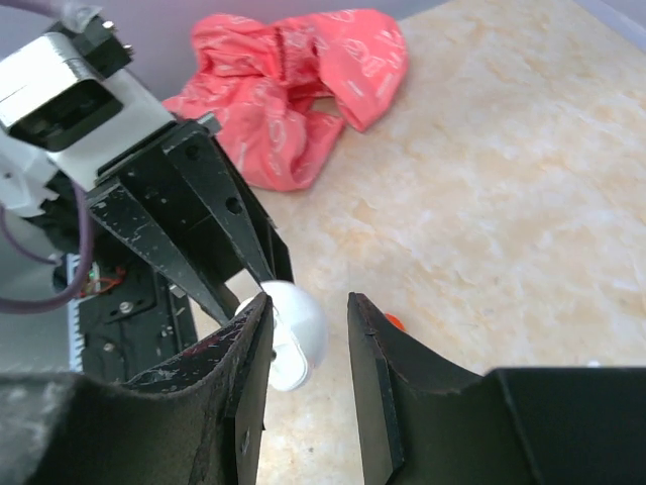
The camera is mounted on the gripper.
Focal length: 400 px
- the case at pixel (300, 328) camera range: 6.8 inches
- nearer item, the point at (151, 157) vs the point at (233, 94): the point at (151, 157)
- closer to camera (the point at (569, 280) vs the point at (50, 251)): the point at (569, 280)
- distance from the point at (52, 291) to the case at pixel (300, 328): 19.6 inches
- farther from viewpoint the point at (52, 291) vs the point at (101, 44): the point at (52, 291)
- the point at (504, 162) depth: 19.9 inches
